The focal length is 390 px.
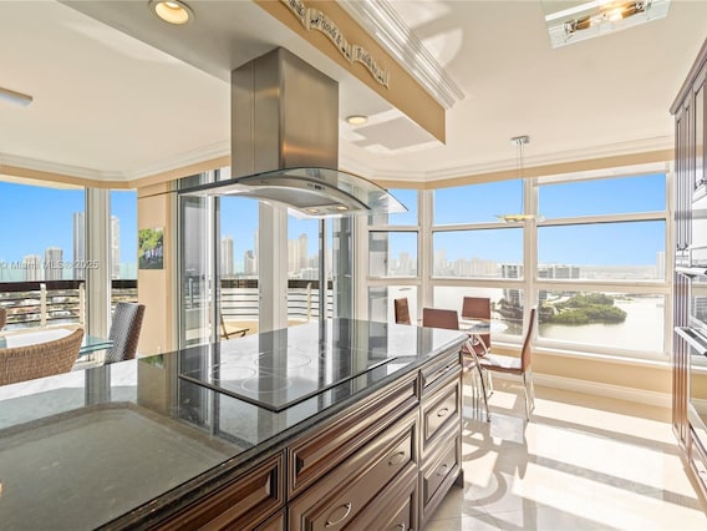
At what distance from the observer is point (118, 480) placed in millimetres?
774

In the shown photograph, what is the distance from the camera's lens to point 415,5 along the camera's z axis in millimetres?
1843

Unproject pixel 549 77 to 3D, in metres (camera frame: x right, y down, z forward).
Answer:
(1.26, -1.21, 2.57)

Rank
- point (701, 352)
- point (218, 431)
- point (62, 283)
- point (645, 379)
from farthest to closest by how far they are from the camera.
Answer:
point (62, 283)
point (645, 379)
point (701, 352)
point (218, 431)

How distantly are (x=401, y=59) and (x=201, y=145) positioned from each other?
261cm

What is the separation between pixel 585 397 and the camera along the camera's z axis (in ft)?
13.3

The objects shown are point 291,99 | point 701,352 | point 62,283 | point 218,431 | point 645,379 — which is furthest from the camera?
point 62,283

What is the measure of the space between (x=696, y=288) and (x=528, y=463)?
1.50 metres

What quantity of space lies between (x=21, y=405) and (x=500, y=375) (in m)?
4.56

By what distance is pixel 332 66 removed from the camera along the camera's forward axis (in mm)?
1703

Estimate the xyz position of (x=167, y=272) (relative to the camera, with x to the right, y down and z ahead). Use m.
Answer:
(-2.27, 0.08, 4.66)

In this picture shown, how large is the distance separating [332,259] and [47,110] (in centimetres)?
299

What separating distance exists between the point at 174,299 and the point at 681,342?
481 centimetres

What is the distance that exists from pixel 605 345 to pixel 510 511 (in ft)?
9.11

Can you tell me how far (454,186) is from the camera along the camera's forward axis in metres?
4.95

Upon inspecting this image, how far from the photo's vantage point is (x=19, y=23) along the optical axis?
1871 millimetres

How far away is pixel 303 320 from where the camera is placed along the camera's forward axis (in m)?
4.43

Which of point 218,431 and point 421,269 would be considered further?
point 421,269

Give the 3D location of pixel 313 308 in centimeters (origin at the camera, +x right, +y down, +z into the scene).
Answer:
(-48, 50, 457)

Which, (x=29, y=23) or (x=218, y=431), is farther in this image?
(x=29, y=23)

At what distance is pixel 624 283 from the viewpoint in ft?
13.4

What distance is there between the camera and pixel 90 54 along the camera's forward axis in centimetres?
217

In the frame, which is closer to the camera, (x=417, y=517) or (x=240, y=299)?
(x=417, y=517)
